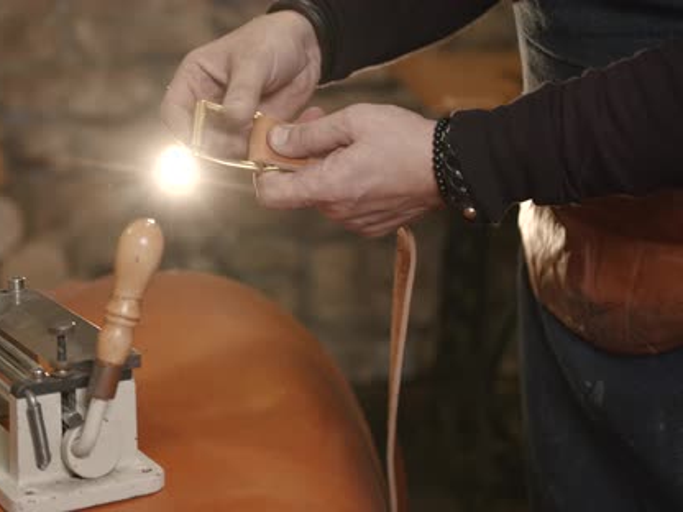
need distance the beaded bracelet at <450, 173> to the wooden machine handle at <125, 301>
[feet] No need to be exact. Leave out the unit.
1
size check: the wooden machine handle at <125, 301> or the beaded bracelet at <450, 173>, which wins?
wooden machine handle
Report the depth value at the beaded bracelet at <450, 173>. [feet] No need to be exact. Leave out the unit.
5
